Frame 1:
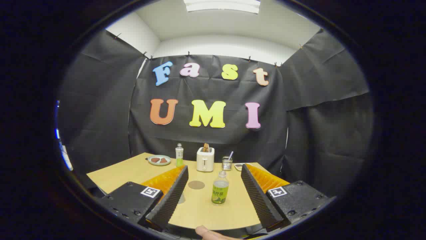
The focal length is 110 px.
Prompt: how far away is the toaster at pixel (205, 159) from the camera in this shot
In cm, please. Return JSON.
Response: {"estimate_cm": 68.6}

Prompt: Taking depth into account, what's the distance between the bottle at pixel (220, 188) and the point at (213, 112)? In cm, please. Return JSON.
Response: {"estimate_cm": 82.1}

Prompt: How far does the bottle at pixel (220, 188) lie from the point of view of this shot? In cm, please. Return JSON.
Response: {"estimate_cm": 30.3}

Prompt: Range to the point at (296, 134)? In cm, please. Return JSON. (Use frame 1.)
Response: {"estimate_cm": 83.4}

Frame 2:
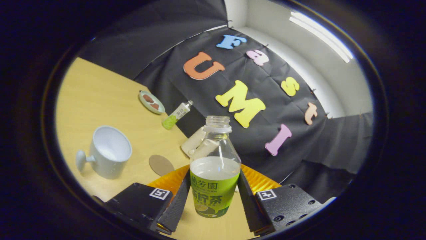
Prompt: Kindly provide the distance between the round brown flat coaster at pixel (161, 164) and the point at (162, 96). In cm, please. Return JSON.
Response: {"estimate_cm": 65.0}

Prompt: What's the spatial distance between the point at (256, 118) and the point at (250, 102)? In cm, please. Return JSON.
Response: {"estimate_cm": 14.5}

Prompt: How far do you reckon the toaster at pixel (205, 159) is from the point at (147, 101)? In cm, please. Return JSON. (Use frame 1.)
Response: {"estimate_cm": 95.1}

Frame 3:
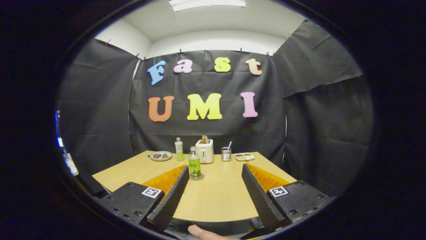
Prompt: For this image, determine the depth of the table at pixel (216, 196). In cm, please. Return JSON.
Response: {"estimate_cm": 33.0}

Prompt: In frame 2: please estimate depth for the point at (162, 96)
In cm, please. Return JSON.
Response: {"estimate_cm": 75.0}

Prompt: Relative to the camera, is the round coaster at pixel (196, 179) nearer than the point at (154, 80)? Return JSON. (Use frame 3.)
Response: {"estimate": true}

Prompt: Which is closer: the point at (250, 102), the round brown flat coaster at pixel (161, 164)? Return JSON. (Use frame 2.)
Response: {"estimate": "round brown flat coaster at pixel (161, 164)"}

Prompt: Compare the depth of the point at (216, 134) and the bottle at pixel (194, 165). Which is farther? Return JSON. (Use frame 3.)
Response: {"estimate": "point at (216, 134)"}

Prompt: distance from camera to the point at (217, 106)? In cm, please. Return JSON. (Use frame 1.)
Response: {"estimate_cm": 104.5}

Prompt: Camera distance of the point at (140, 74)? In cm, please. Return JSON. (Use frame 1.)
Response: {"estimate_cm": 102.6}

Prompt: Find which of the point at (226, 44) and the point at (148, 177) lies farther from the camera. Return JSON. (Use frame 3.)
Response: {"estimate": "point at (226, 44)"}

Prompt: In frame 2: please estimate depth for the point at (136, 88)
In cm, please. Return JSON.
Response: {"estimate_cm": 57.1}

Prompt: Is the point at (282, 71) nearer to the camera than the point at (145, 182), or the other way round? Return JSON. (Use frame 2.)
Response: {"estimate": "point at (145, 182)"}

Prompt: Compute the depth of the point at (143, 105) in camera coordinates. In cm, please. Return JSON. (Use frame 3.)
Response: {"estimate_cm": 101.1}

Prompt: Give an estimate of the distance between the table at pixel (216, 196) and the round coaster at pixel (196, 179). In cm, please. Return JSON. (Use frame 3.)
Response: {"estimate_cm": 18.8}

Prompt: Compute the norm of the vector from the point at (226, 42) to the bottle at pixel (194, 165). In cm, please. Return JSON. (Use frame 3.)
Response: {"estimate_cm": 167.5}

